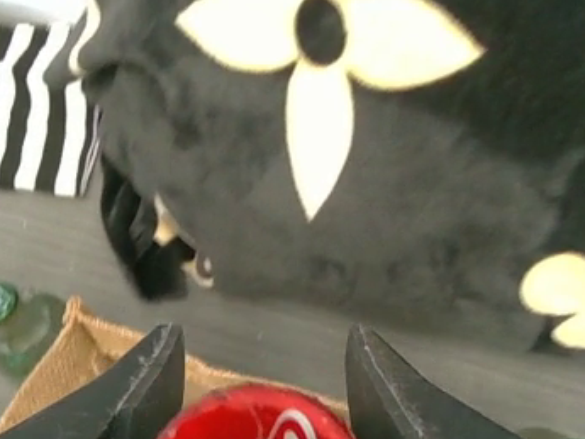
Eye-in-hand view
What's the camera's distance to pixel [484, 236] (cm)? approx. 38.0 centimeters
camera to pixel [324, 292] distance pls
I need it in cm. approx. 45.6 centimeters
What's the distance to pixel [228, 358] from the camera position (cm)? approx. 54.4 centimeters
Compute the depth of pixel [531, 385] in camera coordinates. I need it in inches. approx. 21.1 inches
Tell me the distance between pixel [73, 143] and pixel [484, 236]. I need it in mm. approx. 412 millimeters
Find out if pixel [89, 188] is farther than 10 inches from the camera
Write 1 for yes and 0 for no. 1
